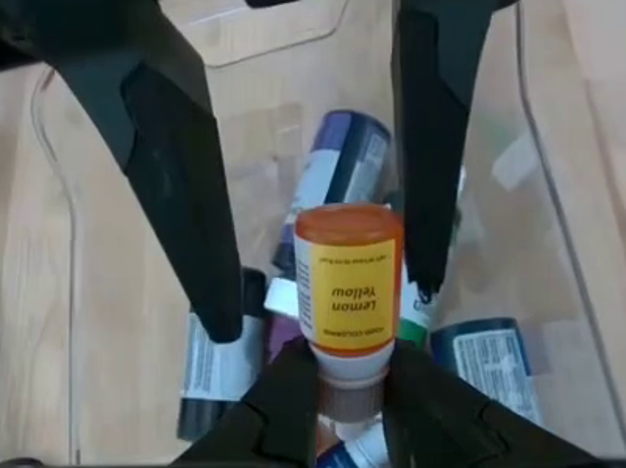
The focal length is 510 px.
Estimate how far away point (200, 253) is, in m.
0.095
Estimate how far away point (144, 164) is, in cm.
9.2
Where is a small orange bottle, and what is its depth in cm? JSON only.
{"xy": [348, 234], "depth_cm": 8.5}
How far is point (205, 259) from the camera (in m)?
0.095
